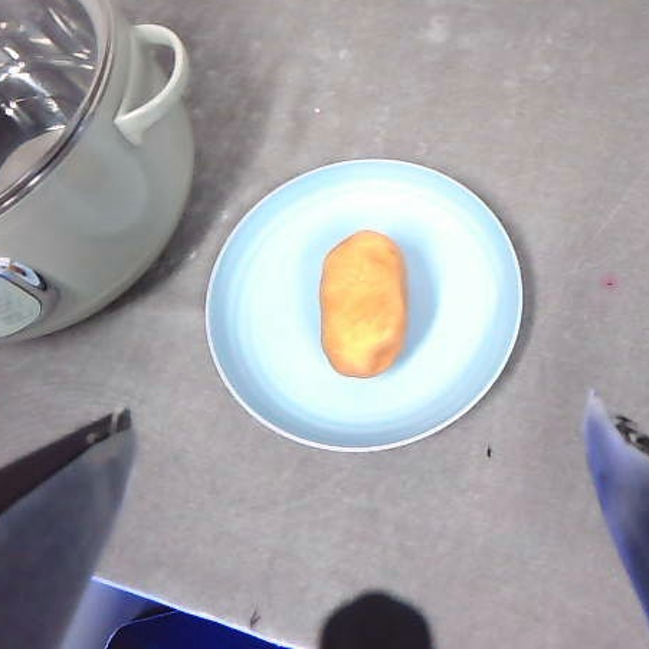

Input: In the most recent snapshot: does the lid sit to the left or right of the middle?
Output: left
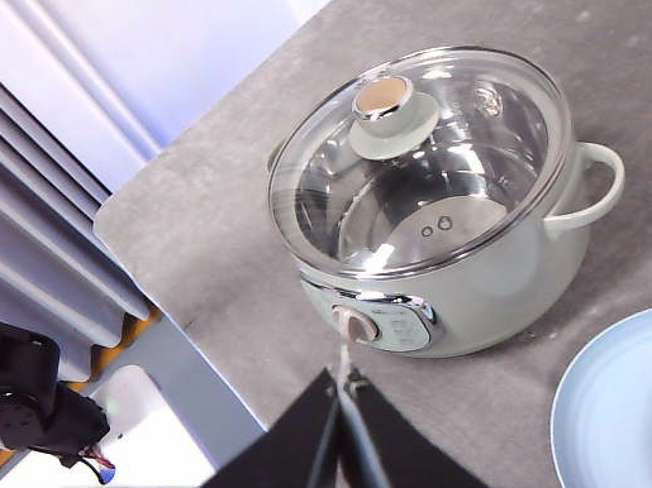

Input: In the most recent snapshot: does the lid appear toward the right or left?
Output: right
